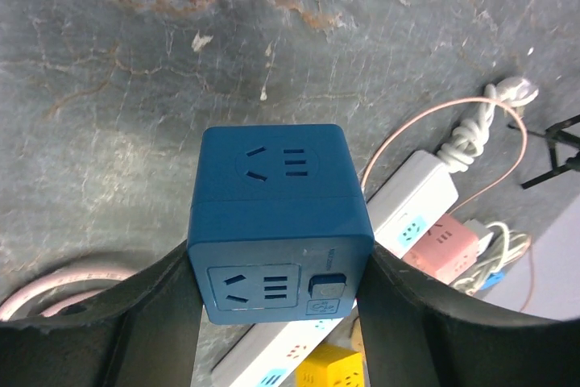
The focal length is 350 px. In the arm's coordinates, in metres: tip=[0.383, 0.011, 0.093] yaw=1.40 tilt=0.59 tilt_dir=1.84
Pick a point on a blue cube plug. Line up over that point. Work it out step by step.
Blue cube plug: pixel (280, 241)
Going straight down, the gripper lands at: (280, 237)
Offset right in the image ≈ -0.016 m
Offset up in the image ≈ 0.030 m
Image right, in the arm's axes = (cos(yaw), sin(yaw)) = (cos(1.40), sin(1.40)) = (0.170, 0.985)
Image up, in the arm's axes = (-sin(yaw), cos(yaw)) = (-0.985, 0.170)
Move = offset right × image right + offset up × image up = -0.016 × (0.170, 0.985) + 0.030 × (-0.985, 0.170) = (-0.032, -0.011) m
Target = tip + move = (0.383, 0.011) + (-0.032, -0.011) = (0.351, 0.000) m
Length of the move = √((-0.032)² + (-0.011)²) = 0.034 m
Lined up before the move (within 0.02 m)? 0.034 ≥ 0.02, so no
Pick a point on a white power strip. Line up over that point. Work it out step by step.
White power strip: pixel (416, 197)
Going straight down, the gripper lands at: (280, 237)
Offset right in the image ≈ 0.170 m
Offset up in the image ≈ -0.081 m (measured in the arm's xy plane; from this camera angle, the point appears above the landing spot)
Image right, in the arm's axes = (cos(yaw), sin(yaw)) = (cos(1.40), sin(1.40)) = (0.170, 0.985)
Image up, in the arm's axes = (-sin(yaw), cos(yaw)) = (-0.985, 0.170)
Move = offset right × image right + offset up × image up = 0.170 × (0.170, 0.985) + (-0.081) × (-0.985, 0.170) = (0.109, 0.154) m
Target = tip + move = (0.383, 0.011) + (0.109, 0.154) = (0.492, 0.165) m
Length of the move = √(0.109² + 0.154²) = 0.189 m
Lined up before the move (within 0.02 m)? 0.189 ≥ 0.02, so no
